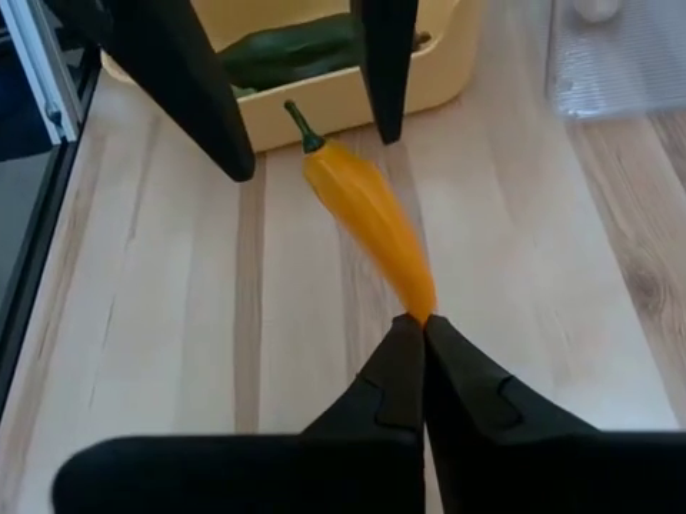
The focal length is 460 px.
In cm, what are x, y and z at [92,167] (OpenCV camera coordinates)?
(-17.2, -6.1, 33.0)

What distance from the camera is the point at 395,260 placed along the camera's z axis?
0.344 feet

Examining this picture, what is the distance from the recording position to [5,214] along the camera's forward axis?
1.60 metres

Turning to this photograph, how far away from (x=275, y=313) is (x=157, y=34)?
172 mm

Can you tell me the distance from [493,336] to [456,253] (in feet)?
0.15

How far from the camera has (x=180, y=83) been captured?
0.09 meters

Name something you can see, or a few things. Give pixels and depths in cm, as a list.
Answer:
- yellow bin (442, 79): 25.4 cm
- orange chilli (369, 233): 10.5 cm

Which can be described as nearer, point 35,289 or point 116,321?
point 116,321

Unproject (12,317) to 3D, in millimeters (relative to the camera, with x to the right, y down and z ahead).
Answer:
(-192, 36, 282)

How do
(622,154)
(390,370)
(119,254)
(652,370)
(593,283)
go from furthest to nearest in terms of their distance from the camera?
(119,254)
(622,154)
(593,283)
(652,370)
(390,370)

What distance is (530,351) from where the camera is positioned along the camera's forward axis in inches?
7.93

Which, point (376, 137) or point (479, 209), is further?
point (376, 137)

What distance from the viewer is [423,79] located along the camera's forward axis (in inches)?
9.86

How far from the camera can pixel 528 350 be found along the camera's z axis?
20.2 centimetres

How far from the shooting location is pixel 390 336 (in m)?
0.09

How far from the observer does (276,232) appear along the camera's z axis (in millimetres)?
267

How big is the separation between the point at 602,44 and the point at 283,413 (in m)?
0.28

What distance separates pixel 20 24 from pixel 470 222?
13.04 inches
